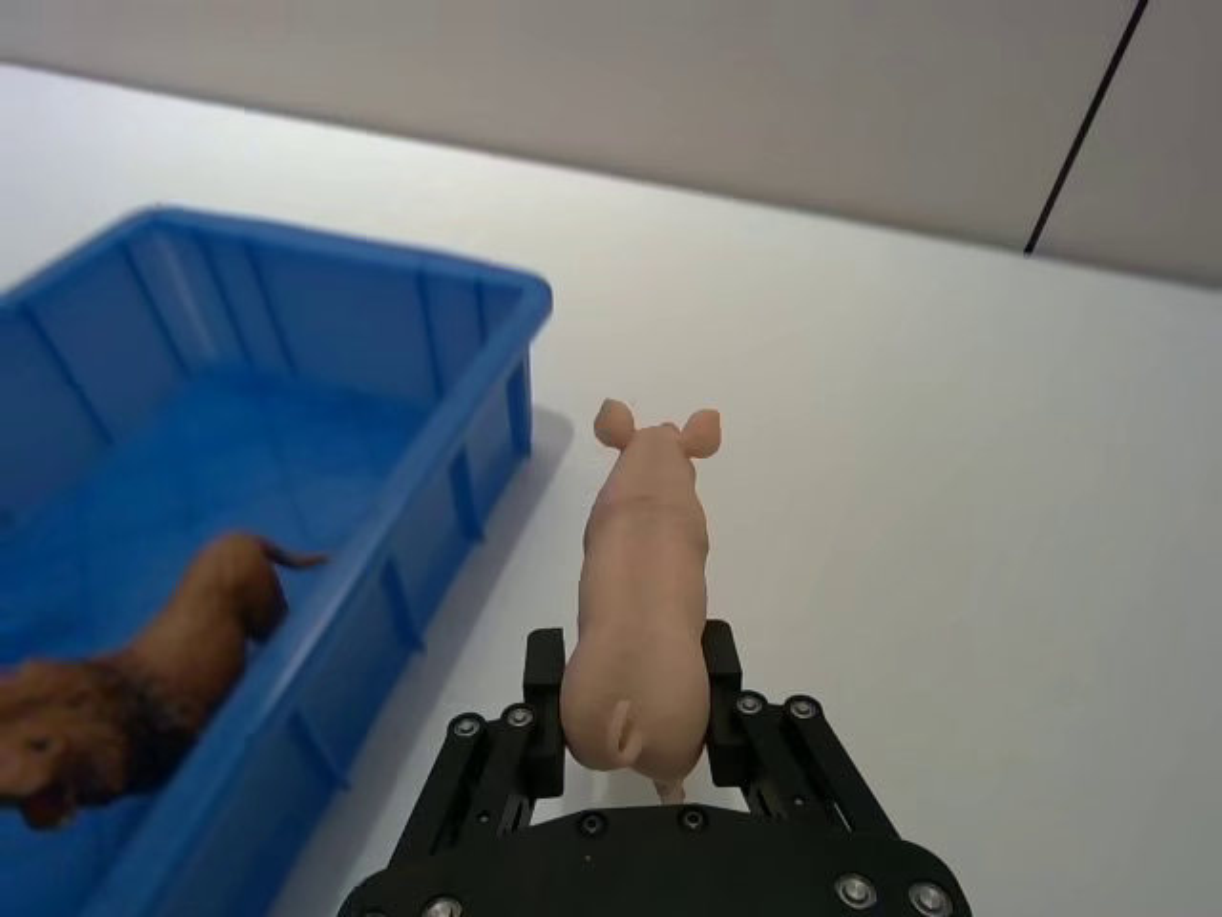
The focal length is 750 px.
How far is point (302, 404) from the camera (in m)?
0.322
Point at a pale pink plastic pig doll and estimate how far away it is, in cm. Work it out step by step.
Position in the image: (646, 543)
Endpoints: (579, 594), (704, 606)
Size in pixels = √((704 − 579)² + (606 − 594)²) = 126 px
True size ≈ 2.7 cm
Distance from the camera = focal length × true size / size in pixels = 750 × 2.7 / 126 = 16.1 cm
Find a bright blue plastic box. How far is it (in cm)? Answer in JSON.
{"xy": [459, 289], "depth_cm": 27.8}
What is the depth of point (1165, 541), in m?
0.287
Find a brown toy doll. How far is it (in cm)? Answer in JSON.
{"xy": [153, 688], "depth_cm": 16.9}
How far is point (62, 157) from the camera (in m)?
0.494
